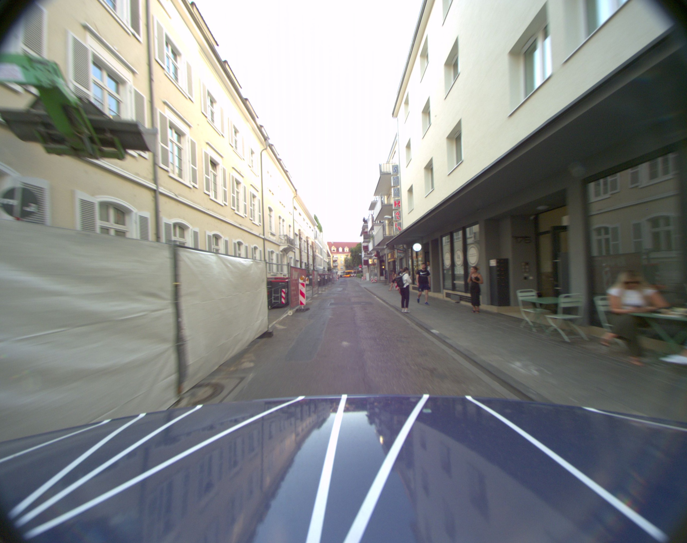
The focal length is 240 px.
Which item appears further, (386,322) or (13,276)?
(386,322)

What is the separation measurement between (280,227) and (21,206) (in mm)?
21948

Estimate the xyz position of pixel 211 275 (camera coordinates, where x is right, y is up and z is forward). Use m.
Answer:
(-2.00, -0.01, 3.62)

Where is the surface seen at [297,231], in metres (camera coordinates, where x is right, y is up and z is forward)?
(-7.06, 6.35, 35.98)

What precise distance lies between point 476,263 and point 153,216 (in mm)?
11831

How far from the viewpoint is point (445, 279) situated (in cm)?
1194

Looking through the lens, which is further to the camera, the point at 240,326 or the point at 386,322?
the point at 386,322

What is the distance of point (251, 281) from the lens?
5.13 metres

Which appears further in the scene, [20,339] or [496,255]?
[496,255]

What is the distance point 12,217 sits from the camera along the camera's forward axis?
4.68 meters

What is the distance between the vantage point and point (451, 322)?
7.51 m

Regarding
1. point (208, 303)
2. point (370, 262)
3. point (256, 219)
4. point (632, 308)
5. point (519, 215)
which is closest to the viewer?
point (208, 303)

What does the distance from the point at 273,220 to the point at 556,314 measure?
22.7m

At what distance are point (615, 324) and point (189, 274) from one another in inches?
243

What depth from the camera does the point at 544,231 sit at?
7.58 meters

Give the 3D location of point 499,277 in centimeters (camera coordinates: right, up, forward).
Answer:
(497, -11, 777)

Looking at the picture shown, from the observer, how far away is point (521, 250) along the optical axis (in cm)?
757

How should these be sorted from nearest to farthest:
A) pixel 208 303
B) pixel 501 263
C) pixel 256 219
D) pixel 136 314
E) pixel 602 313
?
pixel 136 314 → pixel 208 303 → pixel 602 313 → pixel 501 263 → pixel 256 219

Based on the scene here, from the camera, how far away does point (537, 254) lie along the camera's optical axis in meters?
7.56

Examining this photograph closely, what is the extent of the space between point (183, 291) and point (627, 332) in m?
6.02

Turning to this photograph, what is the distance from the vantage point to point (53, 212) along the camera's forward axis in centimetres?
571

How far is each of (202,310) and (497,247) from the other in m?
8.68

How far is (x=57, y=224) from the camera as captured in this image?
577 centimetres
